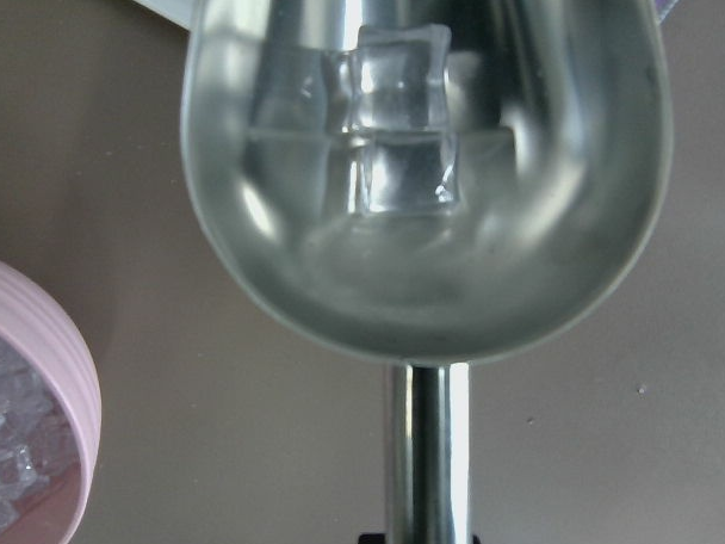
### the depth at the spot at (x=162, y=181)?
~30.4cm.

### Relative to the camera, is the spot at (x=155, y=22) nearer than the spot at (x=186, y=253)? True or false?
True.

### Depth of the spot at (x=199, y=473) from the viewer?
~38.4cm.

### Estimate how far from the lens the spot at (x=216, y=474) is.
~38.6cm.

